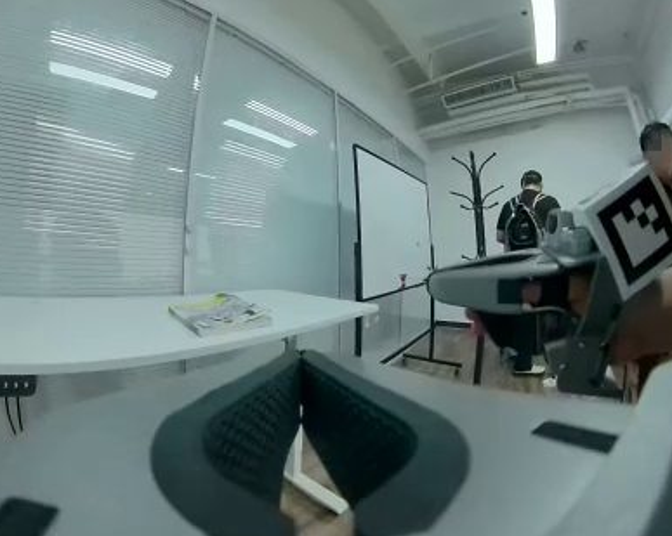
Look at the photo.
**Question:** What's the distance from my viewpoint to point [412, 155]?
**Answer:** 9.8 feet

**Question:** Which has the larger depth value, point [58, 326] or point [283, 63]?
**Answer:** Point [283, 63]

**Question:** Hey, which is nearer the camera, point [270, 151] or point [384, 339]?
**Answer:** Point [270, 151]

